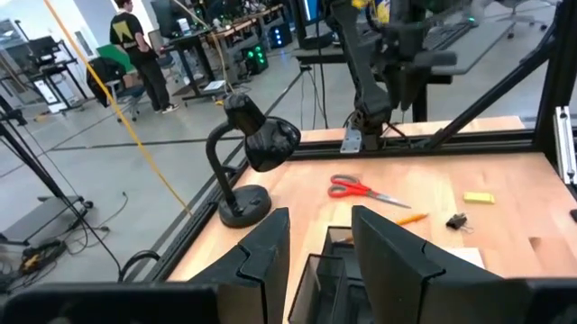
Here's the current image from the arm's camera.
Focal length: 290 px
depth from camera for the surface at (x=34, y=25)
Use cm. 522.2 centimetres from the camera.
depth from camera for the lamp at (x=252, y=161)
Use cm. 61.0 centimetres from the camera.
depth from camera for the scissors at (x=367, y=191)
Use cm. 64.7 centimetres from the camera.
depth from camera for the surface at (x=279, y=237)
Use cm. 8.0 centimetres from the camera.
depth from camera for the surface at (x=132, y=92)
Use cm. 460.9 centimetres from the camera.
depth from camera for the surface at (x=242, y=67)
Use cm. 513.6 centimetres from the camera.
